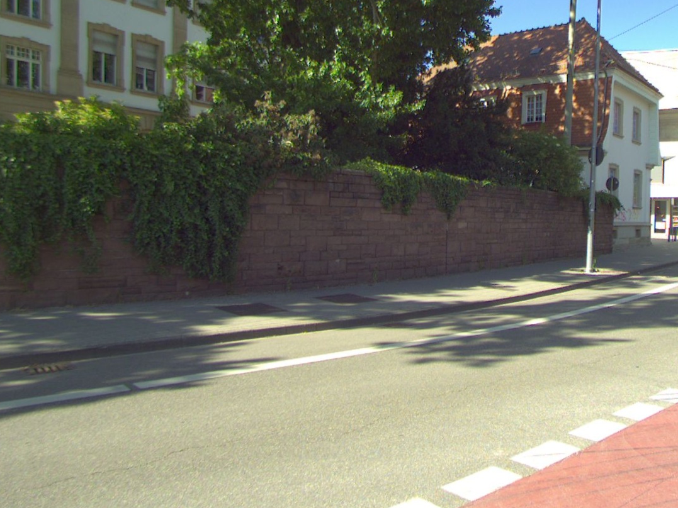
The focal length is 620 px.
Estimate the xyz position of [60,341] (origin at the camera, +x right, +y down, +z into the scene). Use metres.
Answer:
(-3.25, 0.98, 7.82)

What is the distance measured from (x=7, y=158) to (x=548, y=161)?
16.6 metres

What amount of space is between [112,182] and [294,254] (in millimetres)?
3634

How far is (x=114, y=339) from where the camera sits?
8.04 meters

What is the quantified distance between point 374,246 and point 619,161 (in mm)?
19405

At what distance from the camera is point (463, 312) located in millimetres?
10941

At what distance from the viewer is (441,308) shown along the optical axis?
1108 centimetres

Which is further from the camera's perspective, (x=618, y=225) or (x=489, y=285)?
(x=618, y=225)

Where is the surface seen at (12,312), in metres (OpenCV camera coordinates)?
(-4.57, 0.78, 9.44)

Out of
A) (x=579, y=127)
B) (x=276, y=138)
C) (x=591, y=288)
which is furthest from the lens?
(x=579, y=127)

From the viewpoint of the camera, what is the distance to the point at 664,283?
1506 centimetres

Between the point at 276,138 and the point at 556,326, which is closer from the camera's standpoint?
the point at 556,326

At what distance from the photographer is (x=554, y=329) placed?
8.89 meters

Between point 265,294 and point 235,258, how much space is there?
35.0 inches

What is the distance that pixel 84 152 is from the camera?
9.93 m

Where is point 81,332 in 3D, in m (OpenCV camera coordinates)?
(-3.19, 0.93, 8.29)

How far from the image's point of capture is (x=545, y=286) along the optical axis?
45.5 ft

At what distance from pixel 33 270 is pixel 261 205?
152 inches

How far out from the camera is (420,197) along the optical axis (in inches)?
587

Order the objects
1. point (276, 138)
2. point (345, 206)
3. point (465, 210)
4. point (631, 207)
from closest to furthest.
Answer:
point (276, 138), point (345, 206), point (465, 210), point (631, 207)

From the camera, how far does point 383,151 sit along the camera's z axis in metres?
16.7

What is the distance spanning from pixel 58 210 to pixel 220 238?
2.45m

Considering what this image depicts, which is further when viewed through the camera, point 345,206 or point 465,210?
point 465,210
